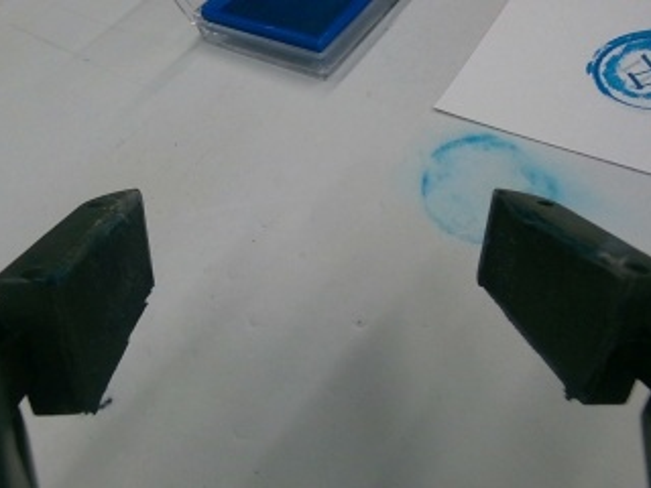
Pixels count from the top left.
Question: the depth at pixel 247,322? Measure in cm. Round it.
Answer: I'd say 15 cm.

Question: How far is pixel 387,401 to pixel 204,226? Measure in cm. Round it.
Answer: About 10 cm apart.

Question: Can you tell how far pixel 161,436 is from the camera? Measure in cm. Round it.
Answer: Around 14 cm.

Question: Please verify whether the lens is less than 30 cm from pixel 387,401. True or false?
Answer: true

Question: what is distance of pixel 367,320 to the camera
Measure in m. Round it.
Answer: Around 0.15 m.

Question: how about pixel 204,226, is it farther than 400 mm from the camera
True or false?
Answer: false

